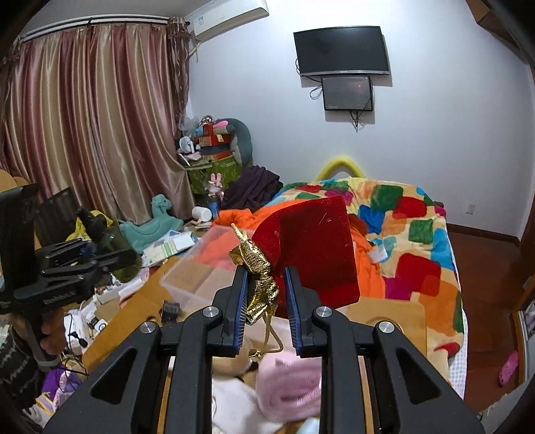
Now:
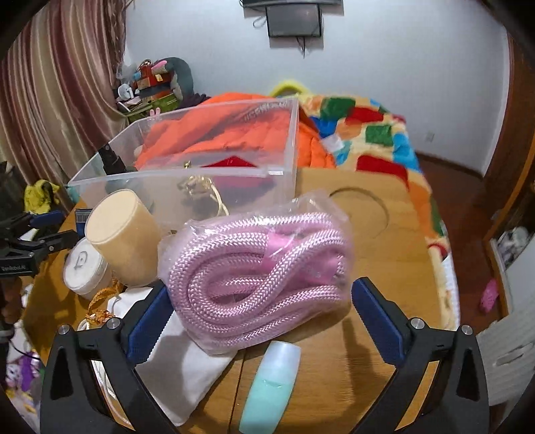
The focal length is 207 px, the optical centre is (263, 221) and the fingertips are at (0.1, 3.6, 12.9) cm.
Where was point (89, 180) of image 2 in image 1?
[176, 288]
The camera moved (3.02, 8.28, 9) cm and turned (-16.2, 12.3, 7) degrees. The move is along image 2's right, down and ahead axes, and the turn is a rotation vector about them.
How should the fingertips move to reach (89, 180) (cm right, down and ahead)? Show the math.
Match in image 1: (176, 288)
Lens distortion: too large to triangulate
Depth ≈ 15.2 cm
Right of the camera ≈ -17.7 cm
Down from the camera ≈ -4.2 cm
From the fingertips = (right, down, depth) - fingertips = (-17.7, -4.2, 15.2) - (0.1, 3.6, 12.9) = (-17.8, -7.8, 2.3) cm
Between the fingers? no
